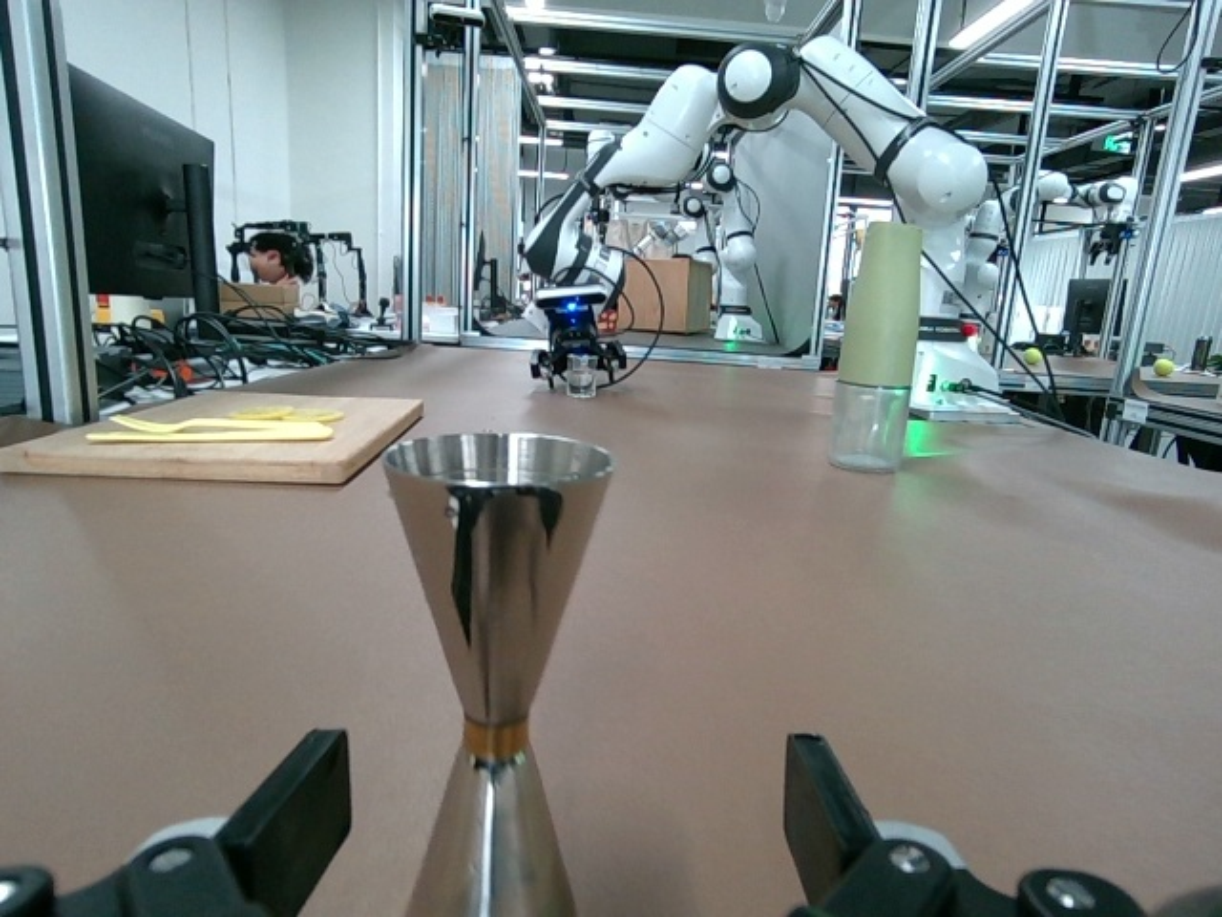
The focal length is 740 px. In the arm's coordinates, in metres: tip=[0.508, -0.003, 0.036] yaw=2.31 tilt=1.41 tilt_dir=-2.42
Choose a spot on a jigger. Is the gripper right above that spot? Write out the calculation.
Jigger: at (495, 667)
Going straight down, the gripper lands at: (570, 746)
Gap right in the image ≈ -0.015 m
Gap up in the image ≈ -0.012 m, ignoring height (the point only appears above the landing spot because of the viewpoint)
Image right, in the arm's axes = (cos(yaw), sin(yaw)) = (cos(2.31), sin(2.31)) = (-0.674, 0.739)
Image up, in the arm's axes = (-sin(yaw), cos(yaw)) = (-0.739, -0.674)
Move = gap right × image right + gap up × image up = -0.015 × (-0.674, 0.739) + (-0.012) × (-0.739, -0.674) = (0.019, -0.003) m
New position = tip + move = (0.508, -0.003) + (0.019, -0.003) = (0.527, -0.006) m
Length of the move = √(0.019² + (-0.003)²) = 0.019 m
Lined up (within 0.02 m)? 0.019 < 0.02, so yes
